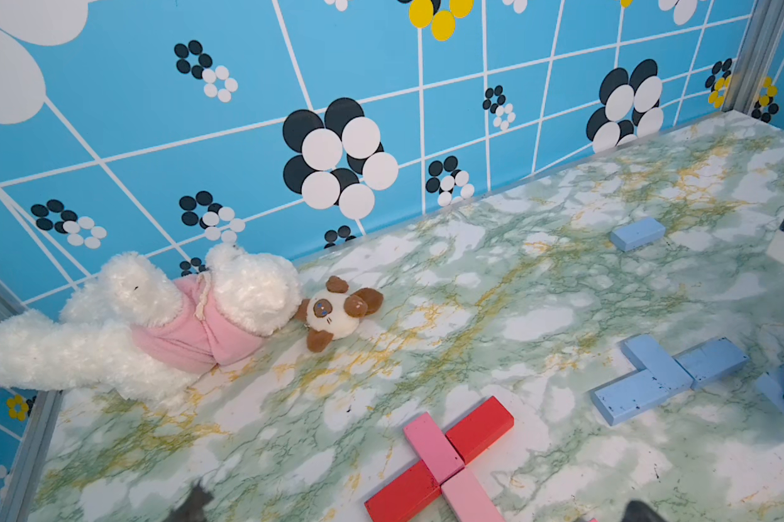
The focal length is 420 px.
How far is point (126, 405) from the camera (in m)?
0.481
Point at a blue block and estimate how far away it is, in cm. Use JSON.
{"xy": [642, 232], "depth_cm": 54.9}
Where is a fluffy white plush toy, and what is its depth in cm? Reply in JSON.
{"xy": [143, 331], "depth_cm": 40.1}
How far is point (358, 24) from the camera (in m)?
0.518
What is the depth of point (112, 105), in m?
0.468
